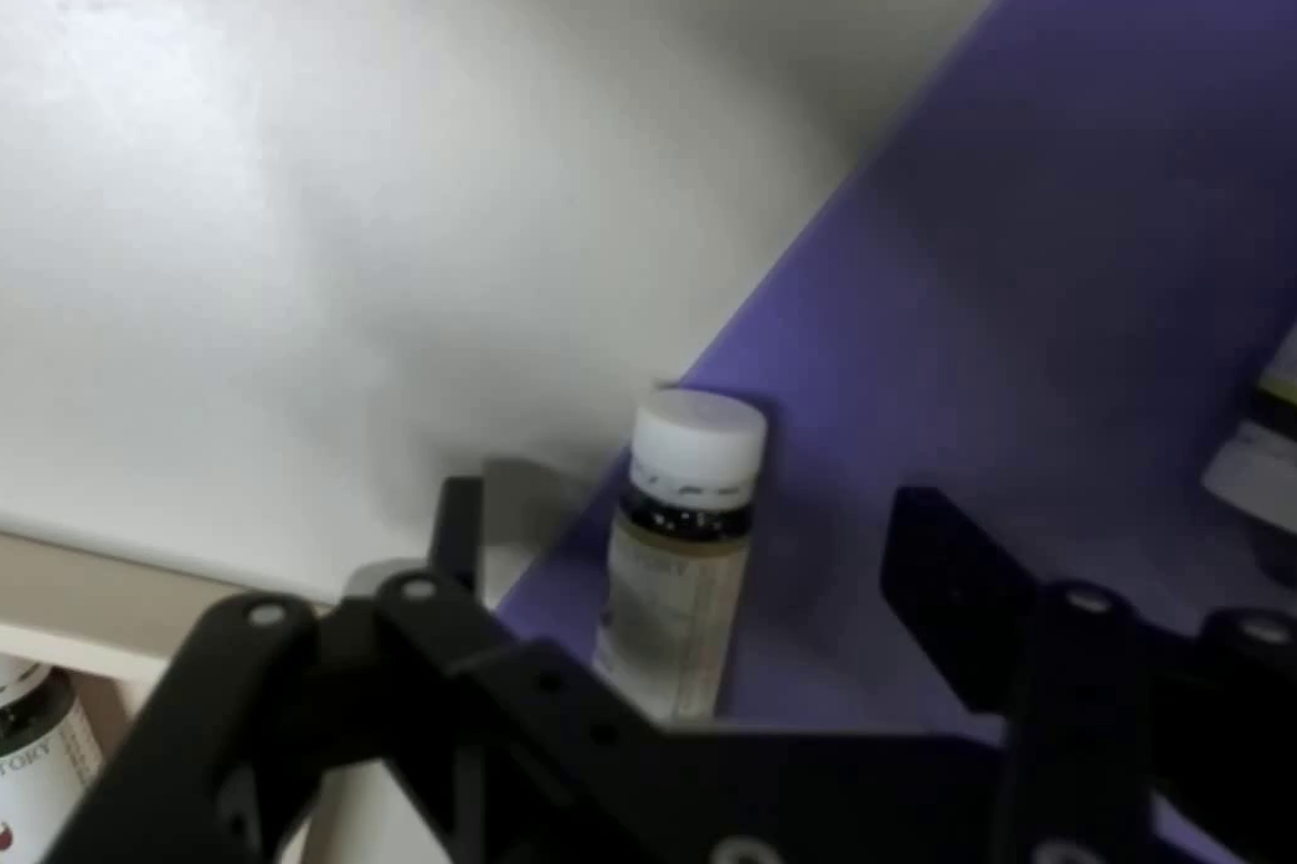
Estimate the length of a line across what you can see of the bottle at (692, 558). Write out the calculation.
True size ~ 2.3 cm
Edges: (609, 543), (743, 568)
Apparent size = sqrt((743 - 609)**2 + (568 - 543)**2) = 136 px
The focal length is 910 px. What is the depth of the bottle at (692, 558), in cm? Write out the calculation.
Distance = focal length * true size / apparent size = 910 * 2.3 / 136 = 15.4 cm
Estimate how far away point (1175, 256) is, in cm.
15.8
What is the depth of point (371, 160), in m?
0.151
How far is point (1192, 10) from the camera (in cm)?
14.4
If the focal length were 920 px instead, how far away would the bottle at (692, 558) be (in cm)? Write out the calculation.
Distance = focal length * true size / apparent size = 920 * 2.3 / 136 = 15.6 cm
